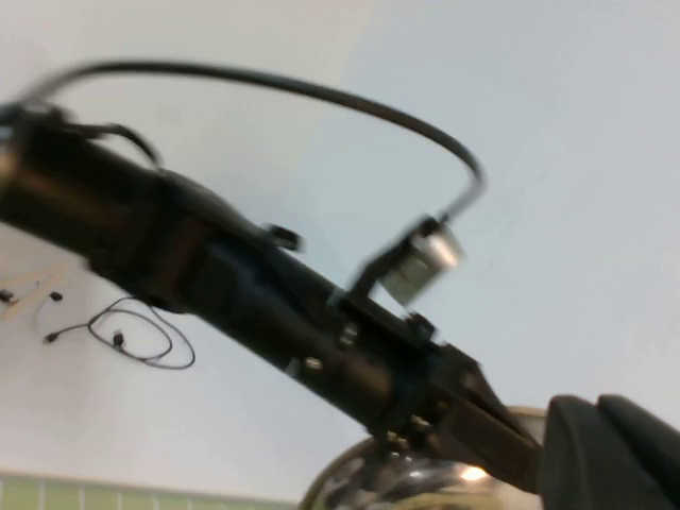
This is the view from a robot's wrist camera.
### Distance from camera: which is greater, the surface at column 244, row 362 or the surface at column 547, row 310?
The surface at column 244, row 362.

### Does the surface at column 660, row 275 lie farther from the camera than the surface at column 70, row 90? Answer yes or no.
No.

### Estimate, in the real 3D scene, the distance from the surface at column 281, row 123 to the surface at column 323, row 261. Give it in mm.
226 mm.

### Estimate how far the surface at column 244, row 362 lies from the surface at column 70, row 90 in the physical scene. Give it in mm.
475 mm.

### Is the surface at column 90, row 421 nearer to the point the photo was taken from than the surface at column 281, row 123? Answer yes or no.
Yes.

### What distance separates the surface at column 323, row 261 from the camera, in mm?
983 mm.

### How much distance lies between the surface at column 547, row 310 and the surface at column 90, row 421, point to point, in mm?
554 mm.

